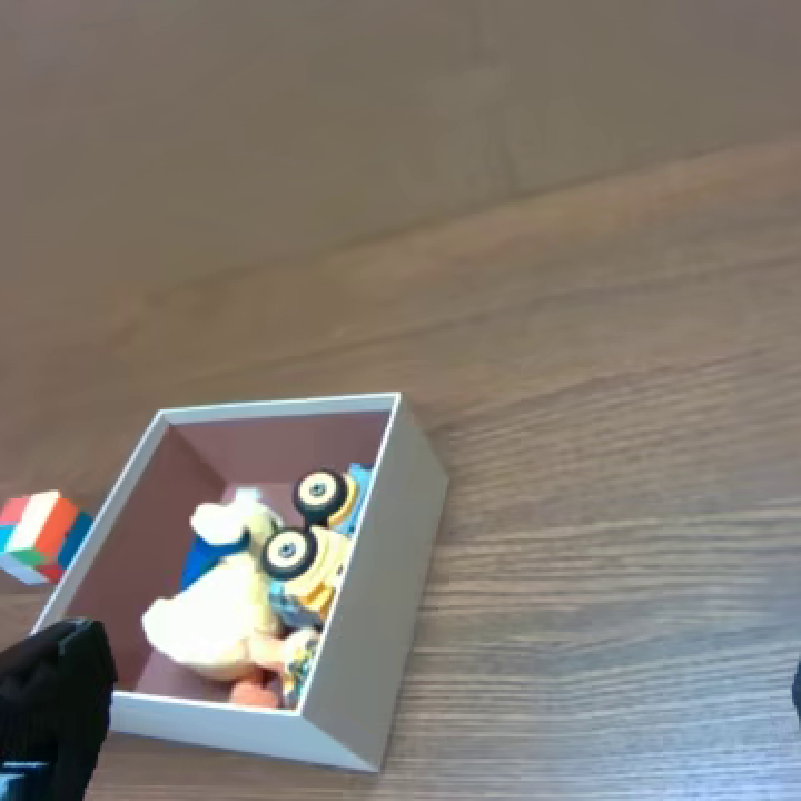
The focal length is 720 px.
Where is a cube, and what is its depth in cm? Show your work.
Location: (41, 526)
Edges: (12, 575), (60, 495)
Size in pixels = √((60 - 12)² + (575 - 495)²) = 93 px
Physical size ≈ 7.1 cm
Distance = focal length × physical size / size in pixels = 720 × 7.1 / 93 = 55.0 cm
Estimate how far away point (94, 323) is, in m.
0.82
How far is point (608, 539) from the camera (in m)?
0.43
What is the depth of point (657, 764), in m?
0.34
